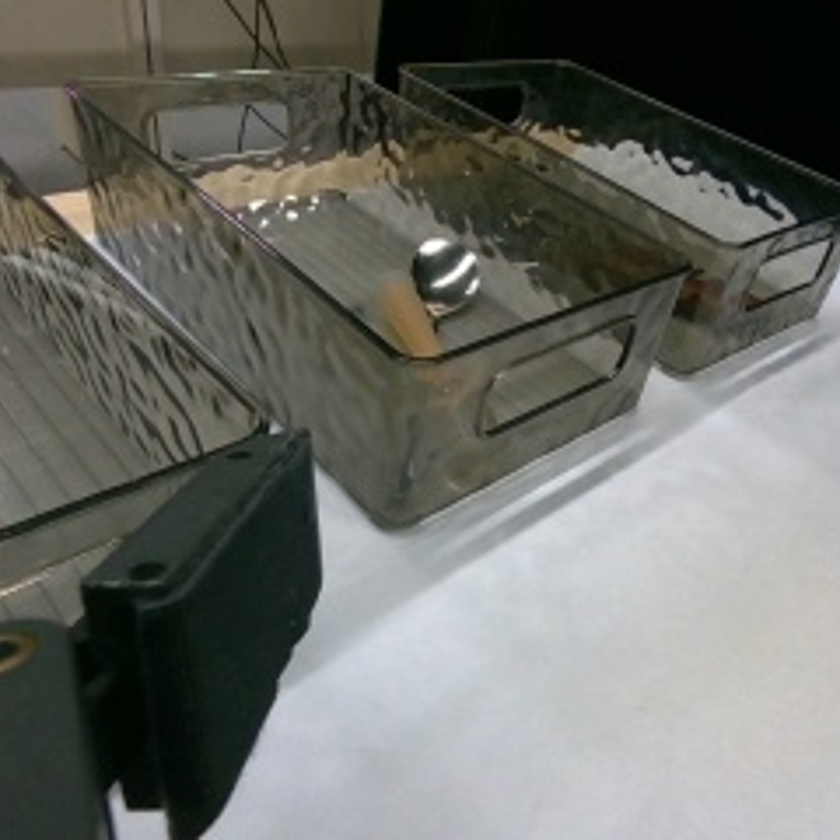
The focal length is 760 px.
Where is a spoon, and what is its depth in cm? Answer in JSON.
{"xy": [442, 267], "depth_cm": 37.5}
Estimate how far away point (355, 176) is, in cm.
47.0
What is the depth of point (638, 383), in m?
0.344
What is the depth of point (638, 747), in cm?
22.6
